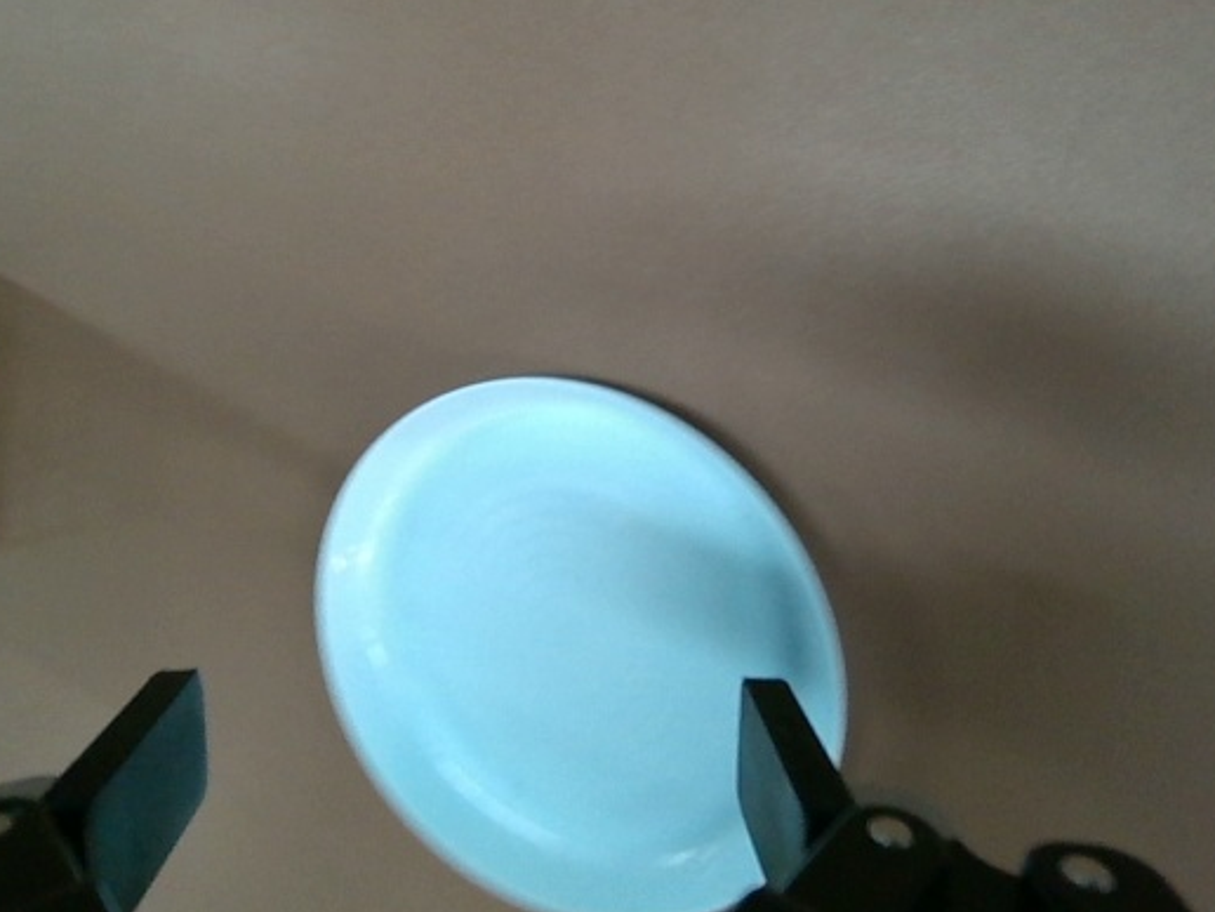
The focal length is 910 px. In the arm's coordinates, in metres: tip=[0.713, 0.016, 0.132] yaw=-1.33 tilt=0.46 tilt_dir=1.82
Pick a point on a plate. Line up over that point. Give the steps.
Plate: at (582, 635)
Where the gripper would land: (688, 517)
Offset right in the picture ≈ -0.037 m
Offset up in the picture ≈ -0.046 m
Picture right, in the arm's axes = (cos(yaw), sin(yaw)) = (cos(-1.33), sin(-1.33)) = (0.238, -0.971)
Picture up, in the arm's axes = (-sin(yaw), cos(yaw)) = (0.971, 0.238)
Move = offset right * picture right + offset up * picture up = -0.037 * (0.238, -0.971) + (-0.046) * (0.971, 0.238) = (-0.053, 0.025) m
Goal = tip + move = (0.713, 0.016) + (-0.053, 0.025) = (0.660, 0.041) m
Length of the move = sqrt((-0.053)^2 + 0.025^2) = 0.059 m
Lined up to begin with (within 0.02 m)? 0.059 >= 0.02, so no
